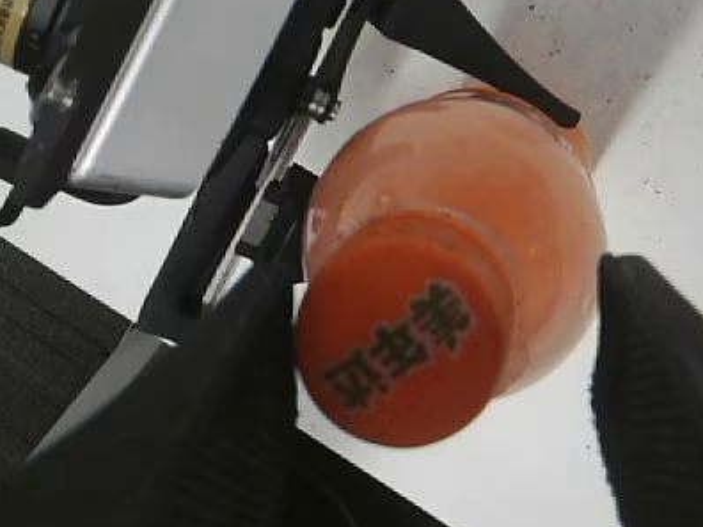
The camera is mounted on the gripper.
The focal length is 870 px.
How wide is the orange cap at pixel <407, 309> from the gripper's point of view? Answer in a sentence.
Answer:
I'd put it at 2.7 cm.
